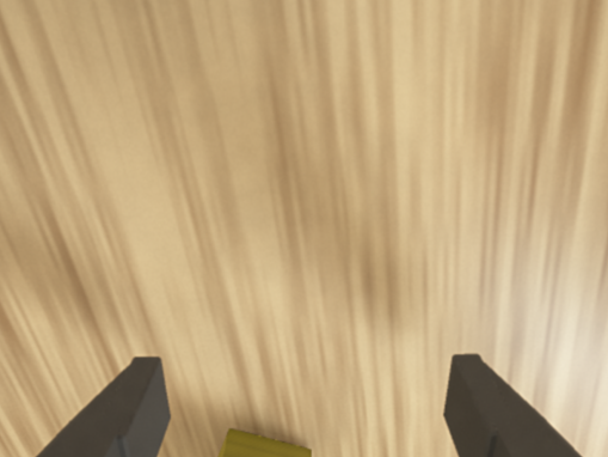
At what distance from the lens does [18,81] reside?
0.295 ft

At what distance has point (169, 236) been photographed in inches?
4.11

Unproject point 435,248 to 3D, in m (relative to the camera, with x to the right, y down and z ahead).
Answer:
(0.031, 0.005, 0.104)

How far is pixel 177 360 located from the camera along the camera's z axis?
121mm

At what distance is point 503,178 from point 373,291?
0.040 m

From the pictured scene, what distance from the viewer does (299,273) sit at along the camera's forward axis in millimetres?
108

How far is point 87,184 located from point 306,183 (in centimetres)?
4.9

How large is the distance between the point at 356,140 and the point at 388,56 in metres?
0.018

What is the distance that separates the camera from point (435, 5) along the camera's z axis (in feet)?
0.269

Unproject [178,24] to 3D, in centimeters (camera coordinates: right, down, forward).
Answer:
(-2.4, -3.9, 8.4)

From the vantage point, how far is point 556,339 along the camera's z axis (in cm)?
11.5

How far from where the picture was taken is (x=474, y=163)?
9.5cm

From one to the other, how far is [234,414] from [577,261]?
100 mm

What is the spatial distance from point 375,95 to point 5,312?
0.107 m

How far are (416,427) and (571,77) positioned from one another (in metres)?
0.100

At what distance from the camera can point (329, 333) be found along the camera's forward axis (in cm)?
11.6

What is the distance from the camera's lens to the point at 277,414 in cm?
12.9

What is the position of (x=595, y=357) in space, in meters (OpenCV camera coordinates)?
(0.078, 0.034, 0.117)
